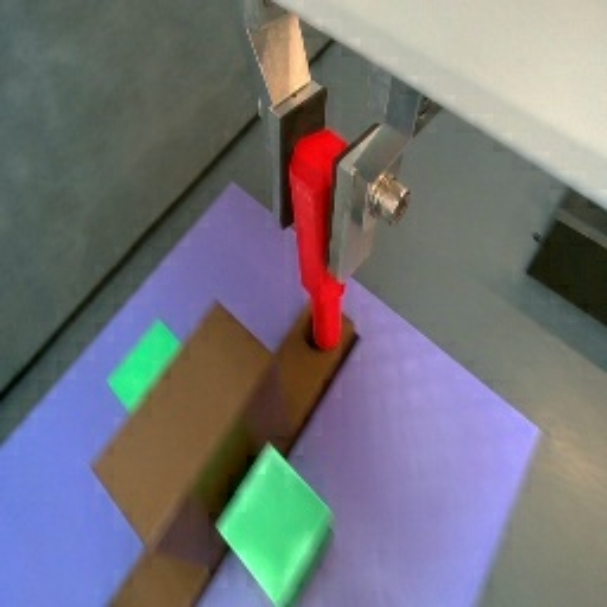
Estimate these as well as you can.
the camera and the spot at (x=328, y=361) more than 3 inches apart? yes
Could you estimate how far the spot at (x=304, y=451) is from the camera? about 20 centimetres
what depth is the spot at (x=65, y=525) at about 19 centimetres
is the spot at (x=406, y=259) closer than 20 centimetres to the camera no
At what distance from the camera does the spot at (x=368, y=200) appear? about 11 centimetres
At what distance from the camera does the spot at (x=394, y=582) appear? about 17 centimetres
